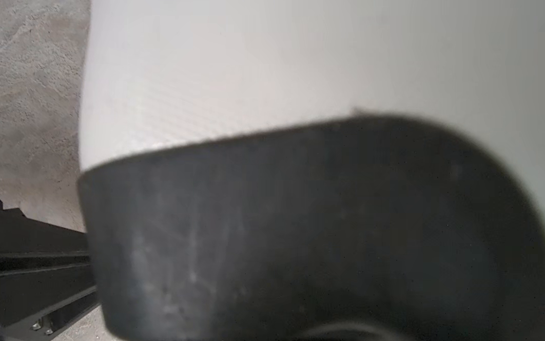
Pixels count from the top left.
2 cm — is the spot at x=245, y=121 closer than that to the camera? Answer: no
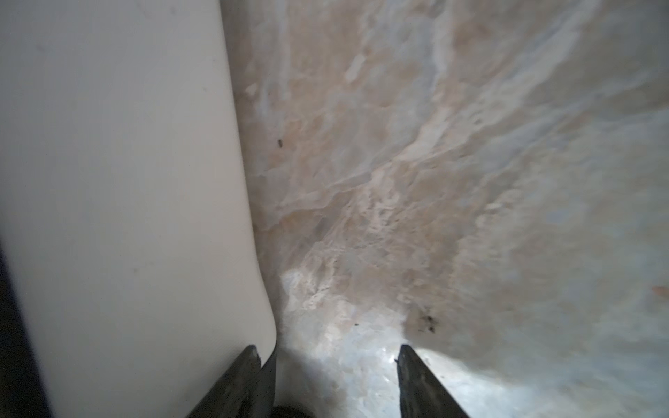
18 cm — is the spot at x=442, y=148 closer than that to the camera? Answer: yes
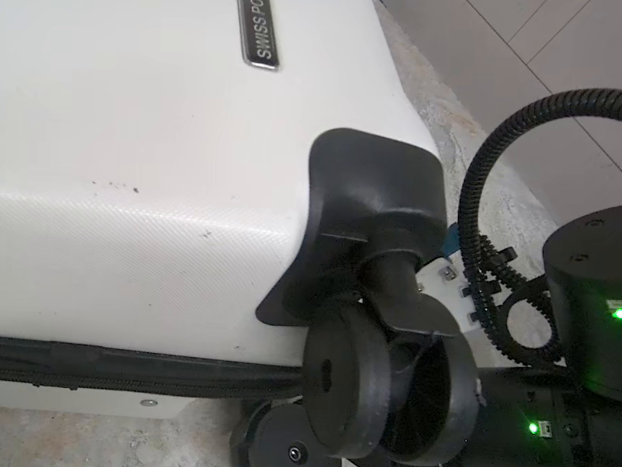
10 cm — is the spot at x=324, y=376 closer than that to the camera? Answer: no
